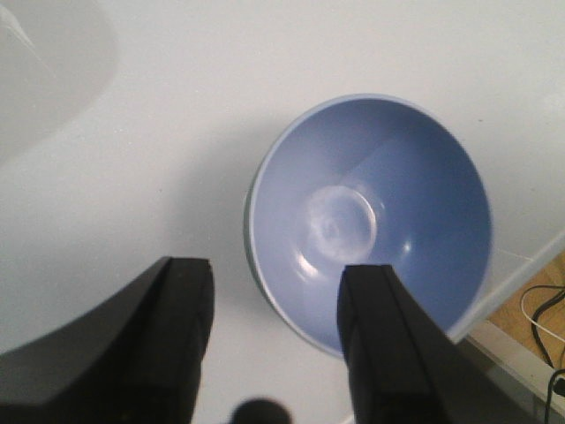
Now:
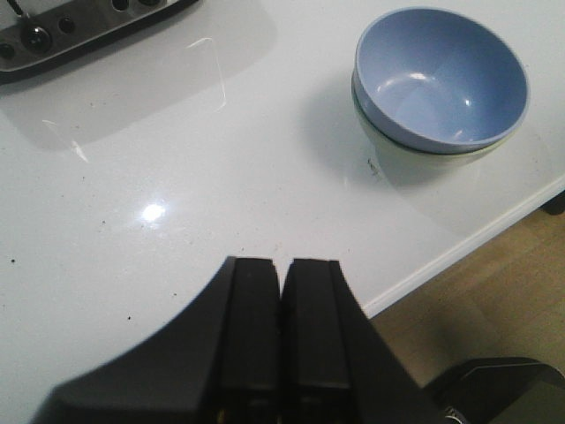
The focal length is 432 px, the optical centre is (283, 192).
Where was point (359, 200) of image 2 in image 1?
[256, 354]
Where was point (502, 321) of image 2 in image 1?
hidden
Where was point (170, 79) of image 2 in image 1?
out of view
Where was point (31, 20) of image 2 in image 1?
out of view
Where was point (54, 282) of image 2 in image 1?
out of view
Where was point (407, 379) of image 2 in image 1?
on the gripper
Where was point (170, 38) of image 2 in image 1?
out of view
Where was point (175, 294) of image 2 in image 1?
out of view
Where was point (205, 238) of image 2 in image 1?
out of view
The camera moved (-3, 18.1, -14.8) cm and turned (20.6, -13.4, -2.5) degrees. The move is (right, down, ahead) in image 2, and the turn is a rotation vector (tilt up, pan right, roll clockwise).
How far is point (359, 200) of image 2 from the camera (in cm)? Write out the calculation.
Match in image 1: (256, 354)
Lens distortion: small
Without the rotation = (256, 354) rotated by (-20.6, 13.4, 2.5) degrees = (352, 575)
Disparity in y = 575 − 200 = 375 px
Pixels from centre = 575 − 192 = 383 px
Depth = (focal length × move down − pixels from centre × move ahead) / disparity = (432 × 18.1 − 383 × (-14.8)) / 375 = (7819.2 − (-5668.4)) / 375 = 13487.6 / 375 = 36.0 cm
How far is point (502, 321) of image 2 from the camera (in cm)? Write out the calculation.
Match in image 1: hidden, so can't triangulate
Depth by eye ≈ 95.1 cm
